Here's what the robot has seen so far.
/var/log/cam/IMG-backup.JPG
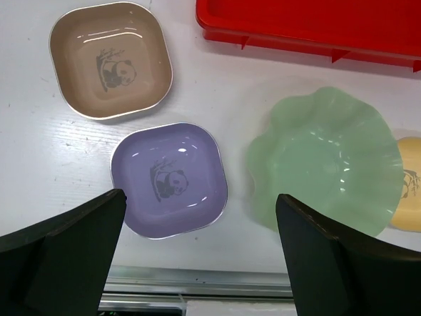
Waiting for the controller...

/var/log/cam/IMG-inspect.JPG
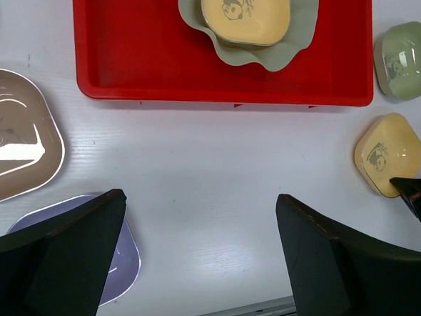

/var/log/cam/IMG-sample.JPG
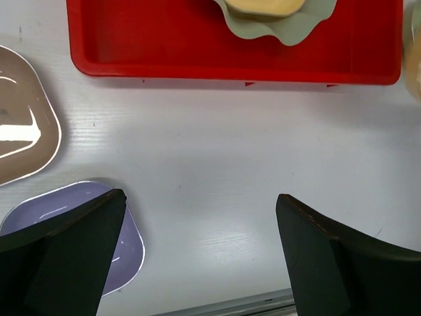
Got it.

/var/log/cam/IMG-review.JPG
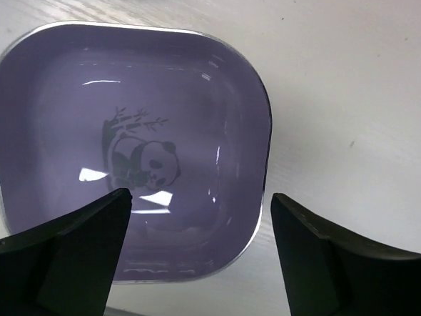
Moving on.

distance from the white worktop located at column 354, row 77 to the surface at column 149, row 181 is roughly 151 millimeters
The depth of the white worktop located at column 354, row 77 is 183 millimeters.
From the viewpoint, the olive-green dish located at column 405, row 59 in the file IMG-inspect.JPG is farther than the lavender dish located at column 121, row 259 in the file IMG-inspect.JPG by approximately 201 millimeters.
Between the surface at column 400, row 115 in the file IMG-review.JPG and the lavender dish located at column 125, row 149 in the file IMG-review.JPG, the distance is 188 millimeters.
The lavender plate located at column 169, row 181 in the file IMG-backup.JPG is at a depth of 397 millimeters.
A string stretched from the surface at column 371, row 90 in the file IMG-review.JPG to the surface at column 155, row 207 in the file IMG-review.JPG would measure 165 millimeters.
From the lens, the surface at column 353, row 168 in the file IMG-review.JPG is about 201 millimeters away.
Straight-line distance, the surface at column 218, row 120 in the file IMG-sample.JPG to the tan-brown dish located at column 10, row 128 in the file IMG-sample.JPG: 256 millimeters.
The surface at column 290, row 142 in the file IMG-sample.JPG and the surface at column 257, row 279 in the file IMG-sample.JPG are 226 millimeters apart.
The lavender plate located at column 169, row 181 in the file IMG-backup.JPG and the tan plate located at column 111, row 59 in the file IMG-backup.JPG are 187 millimeters apart.
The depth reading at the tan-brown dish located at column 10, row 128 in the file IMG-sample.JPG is 322 millimeters.
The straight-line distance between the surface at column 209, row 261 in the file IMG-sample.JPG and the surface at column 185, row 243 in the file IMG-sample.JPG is 47 millimeters.
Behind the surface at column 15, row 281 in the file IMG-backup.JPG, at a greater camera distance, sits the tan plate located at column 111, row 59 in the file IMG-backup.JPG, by 323 millimeters.
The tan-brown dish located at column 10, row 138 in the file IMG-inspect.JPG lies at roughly 344 millimeters from the camera.
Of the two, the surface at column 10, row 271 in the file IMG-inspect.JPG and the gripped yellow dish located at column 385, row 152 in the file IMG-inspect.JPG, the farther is the gripped yellow dish located at column 385, row 152 in the file IMG-inspect.JPG.
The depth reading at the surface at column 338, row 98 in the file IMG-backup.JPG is 380 millimeters.
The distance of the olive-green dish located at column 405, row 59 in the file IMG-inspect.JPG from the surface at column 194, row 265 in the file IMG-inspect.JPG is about 590 millimeters.
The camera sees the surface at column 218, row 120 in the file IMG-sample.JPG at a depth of 404 millimeters.
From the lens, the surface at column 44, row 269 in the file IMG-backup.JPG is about 78 millimeters away.
